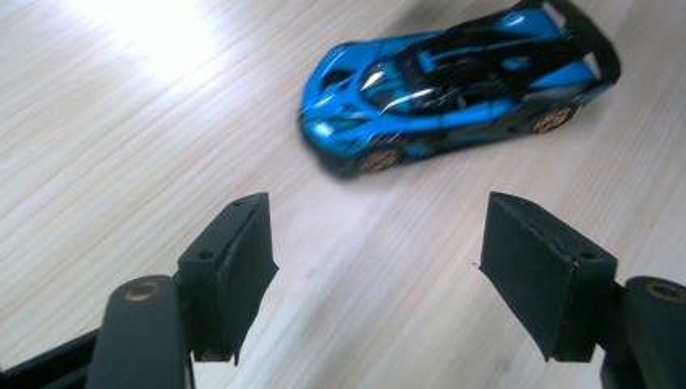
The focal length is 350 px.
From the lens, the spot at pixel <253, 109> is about 20 centimetres away.
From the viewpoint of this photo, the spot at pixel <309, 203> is 17 centimetres away.
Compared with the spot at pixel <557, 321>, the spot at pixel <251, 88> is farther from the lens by 13 centimetres.
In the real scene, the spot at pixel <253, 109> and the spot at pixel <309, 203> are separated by 7 centimetres, point to point.
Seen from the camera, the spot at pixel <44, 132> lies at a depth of 19 centimetres.
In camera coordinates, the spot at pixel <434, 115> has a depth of 16 centimetres.
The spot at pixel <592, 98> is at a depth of 17 centimetres.
